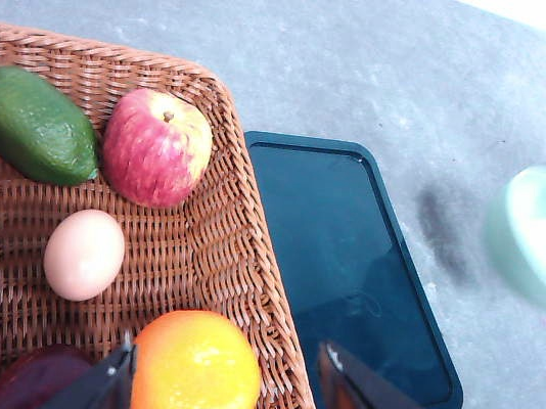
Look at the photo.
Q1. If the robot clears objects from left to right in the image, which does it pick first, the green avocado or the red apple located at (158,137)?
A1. The green avocado

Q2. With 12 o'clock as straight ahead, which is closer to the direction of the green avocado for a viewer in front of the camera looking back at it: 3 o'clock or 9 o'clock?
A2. 3 o'clock

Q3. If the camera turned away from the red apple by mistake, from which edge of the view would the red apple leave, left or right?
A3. Left

